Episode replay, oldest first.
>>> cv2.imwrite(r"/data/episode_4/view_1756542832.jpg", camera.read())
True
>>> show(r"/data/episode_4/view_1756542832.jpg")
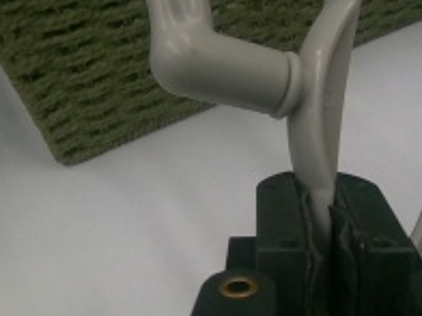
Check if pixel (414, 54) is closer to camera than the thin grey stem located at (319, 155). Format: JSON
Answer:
{"answer": false}
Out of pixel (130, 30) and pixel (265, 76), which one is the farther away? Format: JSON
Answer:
{"answer": "pixel (130, 30)"}
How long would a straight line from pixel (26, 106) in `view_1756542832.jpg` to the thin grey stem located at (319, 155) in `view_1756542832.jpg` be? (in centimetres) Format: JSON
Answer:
{"answer_cm": 22.3}
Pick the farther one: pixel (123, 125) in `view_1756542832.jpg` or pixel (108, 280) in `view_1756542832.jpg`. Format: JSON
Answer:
{"answer": "pixel (123, 125) in `view_1756542832.jpg`"}
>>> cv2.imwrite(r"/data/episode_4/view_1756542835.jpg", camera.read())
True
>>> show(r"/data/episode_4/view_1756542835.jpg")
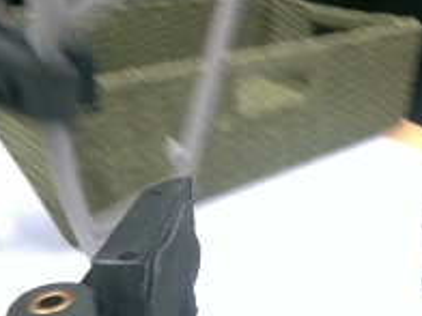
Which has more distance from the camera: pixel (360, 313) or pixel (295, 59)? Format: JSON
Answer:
{"answer": "pixel (295, 59)"}
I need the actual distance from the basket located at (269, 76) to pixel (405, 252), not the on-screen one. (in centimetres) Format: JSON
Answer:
{"answer_cm": 18.1}
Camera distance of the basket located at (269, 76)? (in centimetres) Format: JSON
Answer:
{"answer_cm": 39.8}
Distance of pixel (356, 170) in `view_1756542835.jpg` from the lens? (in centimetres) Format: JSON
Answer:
{"answer_cm": 43.5}
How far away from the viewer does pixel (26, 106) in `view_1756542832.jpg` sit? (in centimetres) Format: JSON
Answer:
{"answer_cm": 27.4}
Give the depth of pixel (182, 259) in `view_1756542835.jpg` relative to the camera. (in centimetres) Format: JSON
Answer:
{"answer_cm": 8.3}
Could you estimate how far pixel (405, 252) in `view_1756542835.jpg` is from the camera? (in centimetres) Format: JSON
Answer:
{"answer_cm": 32.6}
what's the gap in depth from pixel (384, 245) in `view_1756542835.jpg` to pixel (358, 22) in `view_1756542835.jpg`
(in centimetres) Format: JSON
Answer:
{"answer_cm": 21.1}
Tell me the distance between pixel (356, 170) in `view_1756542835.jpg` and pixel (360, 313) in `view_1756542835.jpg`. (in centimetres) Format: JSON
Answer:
{"answer_cm": 18.2}
